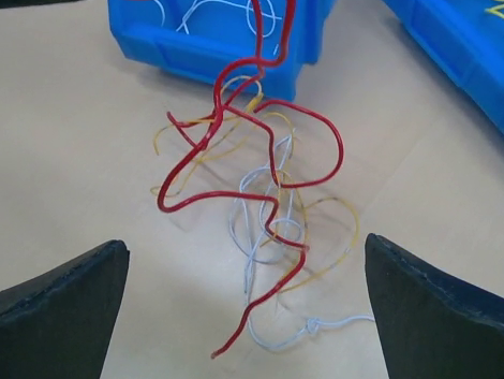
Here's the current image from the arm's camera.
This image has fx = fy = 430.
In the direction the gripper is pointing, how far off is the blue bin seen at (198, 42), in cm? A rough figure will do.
Around 20 cm.
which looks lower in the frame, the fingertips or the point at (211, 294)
The point at (211, 294).
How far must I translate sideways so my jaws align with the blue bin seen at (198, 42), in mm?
Left 38 mm.
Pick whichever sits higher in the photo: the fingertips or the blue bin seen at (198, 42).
The blue bin seen at (198, 42).
